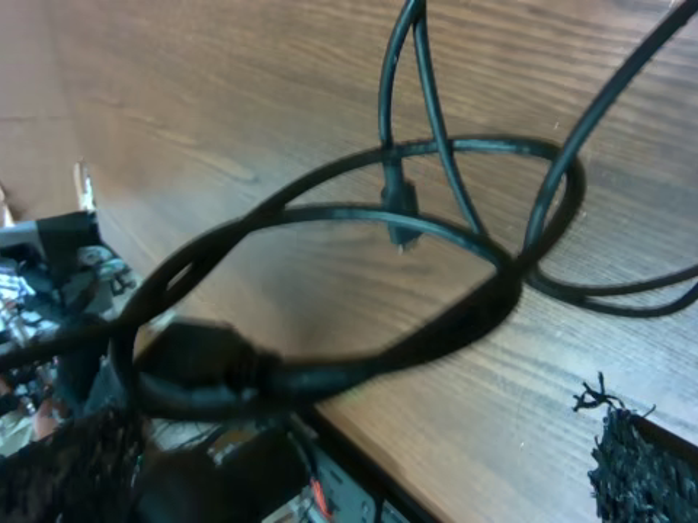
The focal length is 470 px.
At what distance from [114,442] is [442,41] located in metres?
0.22

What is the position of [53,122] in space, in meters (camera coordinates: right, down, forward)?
(-0.422, -0.199, 0.692)

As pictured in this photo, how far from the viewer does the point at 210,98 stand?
0.41 meters

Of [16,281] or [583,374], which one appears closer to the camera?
[583,374]

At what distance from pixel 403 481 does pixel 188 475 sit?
16.6 centimetres

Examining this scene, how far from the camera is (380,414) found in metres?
0.37

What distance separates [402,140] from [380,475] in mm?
280

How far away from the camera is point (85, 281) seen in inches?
154.42

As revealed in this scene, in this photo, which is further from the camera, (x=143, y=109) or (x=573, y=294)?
(x=143, y=109)

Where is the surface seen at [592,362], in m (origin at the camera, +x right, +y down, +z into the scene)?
(0.120, 0.050, 0.225)

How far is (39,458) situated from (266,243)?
349 mm

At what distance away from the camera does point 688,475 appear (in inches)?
2.64

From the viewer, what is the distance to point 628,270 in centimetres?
19.9

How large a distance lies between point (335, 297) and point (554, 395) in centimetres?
17.5

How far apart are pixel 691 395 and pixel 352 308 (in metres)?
0.22

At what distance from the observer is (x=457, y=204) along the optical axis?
0.835 ft

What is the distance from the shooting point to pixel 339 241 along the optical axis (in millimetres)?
341

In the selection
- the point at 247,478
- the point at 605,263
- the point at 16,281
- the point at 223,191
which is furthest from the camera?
the point at 16,281

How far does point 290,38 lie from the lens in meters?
0.31

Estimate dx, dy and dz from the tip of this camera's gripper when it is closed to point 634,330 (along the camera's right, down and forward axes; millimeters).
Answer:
(124, -3, 110)

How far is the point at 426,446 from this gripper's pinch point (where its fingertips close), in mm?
273

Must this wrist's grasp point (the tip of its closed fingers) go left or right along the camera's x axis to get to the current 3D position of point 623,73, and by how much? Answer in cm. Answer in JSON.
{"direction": "right", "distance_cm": 9.9}

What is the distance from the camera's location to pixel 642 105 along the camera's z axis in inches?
6.92

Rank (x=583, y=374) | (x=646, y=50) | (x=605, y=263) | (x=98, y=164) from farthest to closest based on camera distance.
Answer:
(x=98, y=164), (x=583, y=374), (x=605, y=263), (x=646, y=50)

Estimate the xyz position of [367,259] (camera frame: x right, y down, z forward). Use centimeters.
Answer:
(1.3, -0.2, 32.5)

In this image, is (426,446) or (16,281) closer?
(426,446)

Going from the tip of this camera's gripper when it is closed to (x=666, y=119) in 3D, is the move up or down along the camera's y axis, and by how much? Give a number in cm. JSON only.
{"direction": "up", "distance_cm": 8.8}
